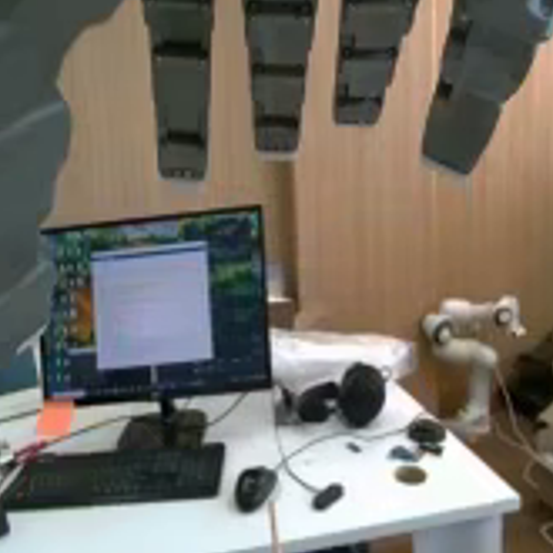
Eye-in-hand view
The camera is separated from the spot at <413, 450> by 96 cm.
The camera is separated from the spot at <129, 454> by 99 cm.
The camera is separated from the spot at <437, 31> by 272 cm.
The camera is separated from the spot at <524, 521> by 208 cm.
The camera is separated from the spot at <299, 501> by 83 cm.
